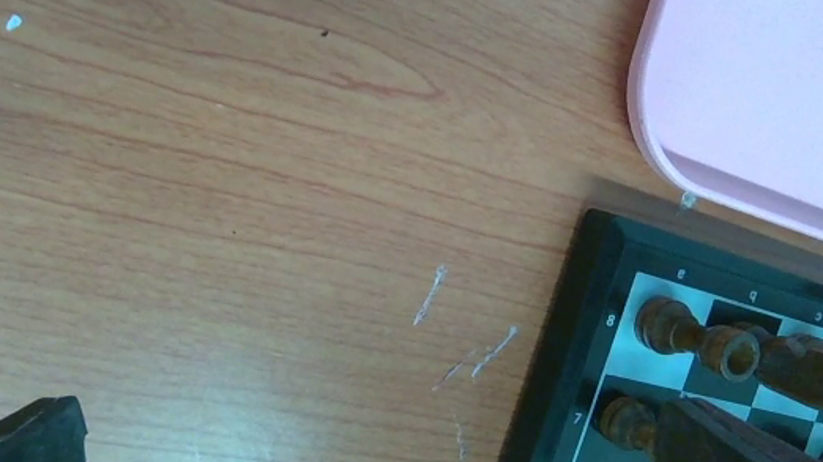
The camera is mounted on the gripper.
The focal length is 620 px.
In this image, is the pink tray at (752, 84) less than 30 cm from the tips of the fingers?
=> Yes
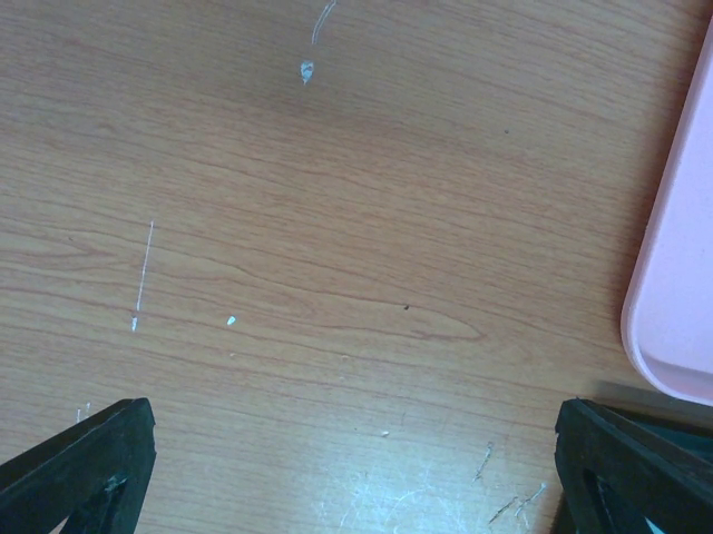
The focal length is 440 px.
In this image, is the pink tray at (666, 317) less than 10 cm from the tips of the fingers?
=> No
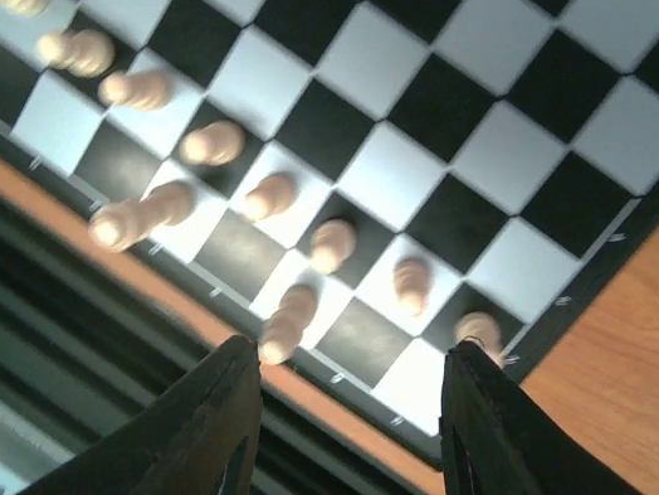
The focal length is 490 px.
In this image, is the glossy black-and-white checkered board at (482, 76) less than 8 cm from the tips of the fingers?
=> No
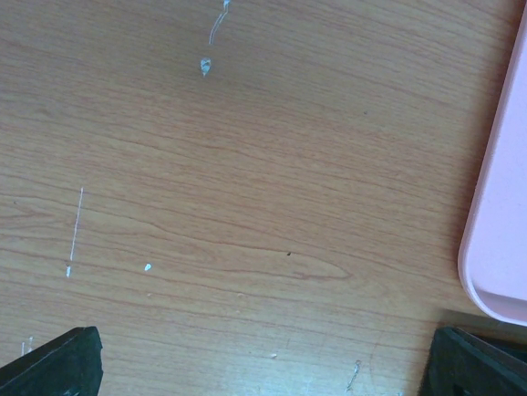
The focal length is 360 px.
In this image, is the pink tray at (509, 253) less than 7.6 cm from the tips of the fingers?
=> No
